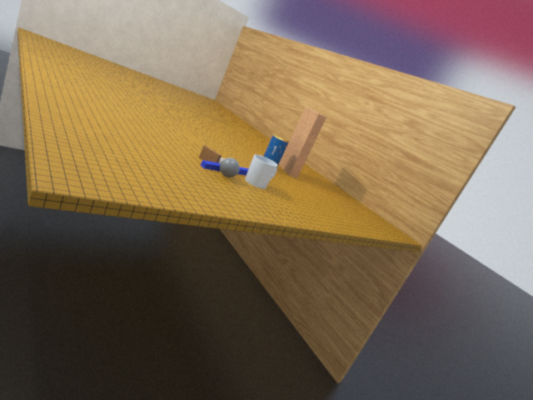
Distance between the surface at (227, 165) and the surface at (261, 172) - 4 inches
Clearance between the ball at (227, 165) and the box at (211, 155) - 1 inch
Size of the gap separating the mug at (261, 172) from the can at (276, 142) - 8 inches
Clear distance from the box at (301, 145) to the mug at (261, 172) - 10 inches
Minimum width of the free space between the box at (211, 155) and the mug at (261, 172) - 4 inches
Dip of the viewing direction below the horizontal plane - 17 deg
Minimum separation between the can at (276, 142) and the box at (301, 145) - 2 inches
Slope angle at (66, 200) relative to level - 89 deg
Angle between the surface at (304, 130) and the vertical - 0 deg
